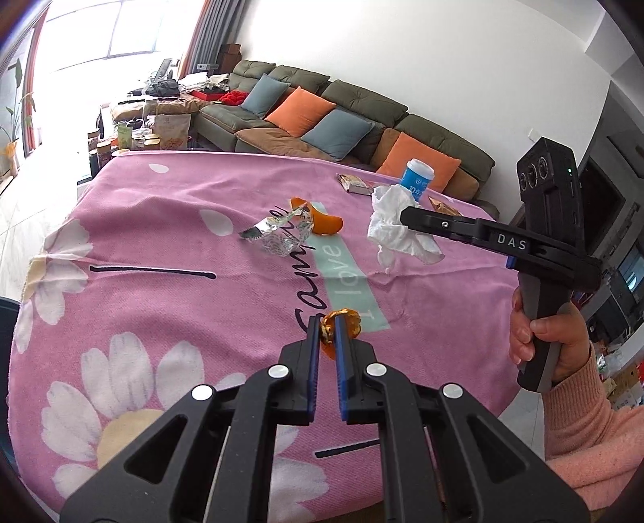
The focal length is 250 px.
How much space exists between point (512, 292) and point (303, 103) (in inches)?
69.95

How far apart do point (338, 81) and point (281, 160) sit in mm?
1785

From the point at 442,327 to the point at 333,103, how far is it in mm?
1769

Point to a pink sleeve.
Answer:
[580,410]

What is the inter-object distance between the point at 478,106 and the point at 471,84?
16.6 centimetres

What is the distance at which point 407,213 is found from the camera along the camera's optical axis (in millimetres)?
187

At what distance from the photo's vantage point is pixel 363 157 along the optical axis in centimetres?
151.6

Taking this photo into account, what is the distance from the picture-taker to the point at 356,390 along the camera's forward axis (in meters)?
0.07

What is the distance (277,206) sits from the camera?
28.1 centimetres

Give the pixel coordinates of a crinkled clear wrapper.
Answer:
[281,237]

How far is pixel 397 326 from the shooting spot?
0.21 m

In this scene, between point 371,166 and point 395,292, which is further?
point 371,166

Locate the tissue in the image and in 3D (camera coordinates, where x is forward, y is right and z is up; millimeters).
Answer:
(397, 233), at (177, 53, 19)

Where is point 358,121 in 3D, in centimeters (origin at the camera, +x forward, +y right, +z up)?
(140.5, 21.4, 88.8)

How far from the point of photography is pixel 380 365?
3.21 inches

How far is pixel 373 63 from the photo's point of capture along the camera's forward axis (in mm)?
1466

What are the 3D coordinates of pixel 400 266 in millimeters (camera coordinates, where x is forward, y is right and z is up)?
(277, 87, -8)

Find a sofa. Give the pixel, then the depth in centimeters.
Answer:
[370, 98], 148.1 centimeters

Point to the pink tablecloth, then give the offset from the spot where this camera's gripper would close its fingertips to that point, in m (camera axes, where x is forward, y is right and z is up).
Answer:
(160, 305), offset (0.013, -0.115, 0.003)

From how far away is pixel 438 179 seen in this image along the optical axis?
120.9cm

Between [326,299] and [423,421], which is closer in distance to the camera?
[423,421]

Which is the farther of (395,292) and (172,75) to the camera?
(172,75)
